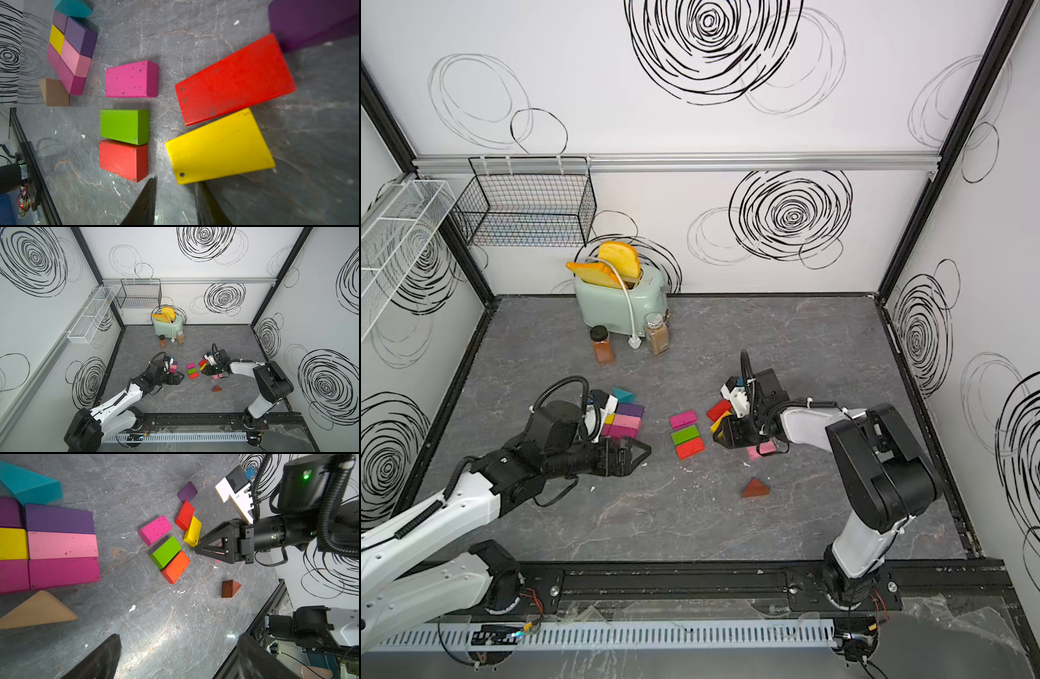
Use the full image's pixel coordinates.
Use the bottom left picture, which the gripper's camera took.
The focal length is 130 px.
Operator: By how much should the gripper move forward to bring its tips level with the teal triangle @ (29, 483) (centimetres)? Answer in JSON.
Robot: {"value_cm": 8.7}
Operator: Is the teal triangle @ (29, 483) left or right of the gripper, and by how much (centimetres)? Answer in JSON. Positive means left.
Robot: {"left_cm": 15.0}
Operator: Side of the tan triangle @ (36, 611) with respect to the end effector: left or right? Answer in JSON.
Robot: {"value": "left"}
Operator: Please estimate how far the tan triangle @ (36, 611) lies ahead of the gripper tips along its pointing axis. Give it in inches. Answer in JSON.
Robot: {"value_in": 0.9}
